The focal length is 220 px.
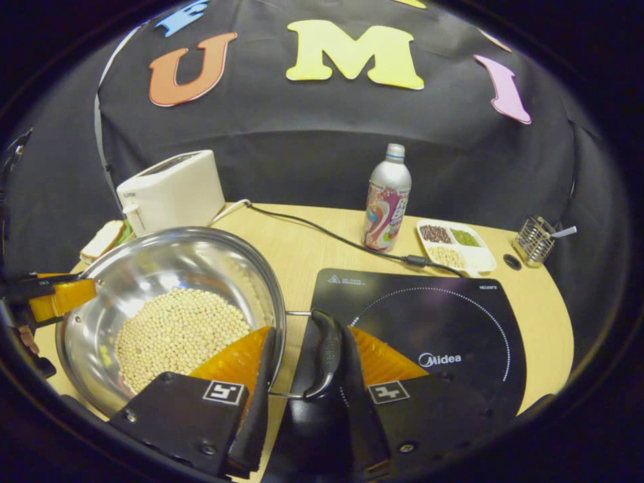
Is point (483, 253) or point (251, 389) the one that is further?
point (483, 253)

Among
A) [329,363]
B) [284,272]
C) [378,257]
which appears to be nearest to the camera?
[329,363]

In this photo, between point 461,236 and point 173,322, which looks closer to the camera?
point 173,322

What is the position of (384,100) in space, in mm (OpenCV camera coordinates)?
(168, -409, 421)

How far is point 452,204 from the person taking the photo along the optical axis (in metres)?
0.572

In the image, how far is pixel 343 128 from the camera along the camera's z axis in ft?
1.577

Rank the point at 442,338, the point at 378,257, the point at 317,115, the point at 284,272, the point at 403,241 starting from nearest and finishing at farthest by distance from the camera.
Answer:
the point at 442,338
the point at 284,272
the point at 378,257
the point at 403,241
the point at 317,115

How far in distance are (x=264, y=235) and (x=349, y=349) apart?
34.1cm

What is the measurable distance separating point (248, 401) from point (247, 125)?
0.605m

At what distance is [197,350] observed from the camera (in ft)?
0.517

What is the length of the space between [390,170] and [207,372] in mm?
330

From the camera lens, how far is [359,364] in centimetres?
8.7

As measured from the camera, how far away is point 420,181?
0.546m

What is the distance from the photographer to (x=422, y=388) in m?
0.058

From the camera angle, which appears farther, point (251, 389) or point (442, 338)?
point (442, 338)

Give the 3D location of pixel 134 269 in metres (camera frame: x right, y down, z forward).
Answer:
(-0.237, 0.039, 0.194)

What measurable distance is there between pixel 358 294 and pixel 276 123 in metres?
0.502

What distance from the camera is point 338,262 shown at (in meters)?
0.348

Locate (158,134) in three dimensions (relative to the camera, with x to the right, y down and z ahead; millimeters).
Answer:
(-489, -382, 434)

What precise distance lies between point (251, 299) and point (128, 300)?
183 mm

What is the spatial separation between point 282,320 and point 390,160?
0.283 m

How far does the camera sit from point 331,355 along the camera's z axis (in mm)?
104

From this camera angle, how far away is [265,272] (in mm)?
178
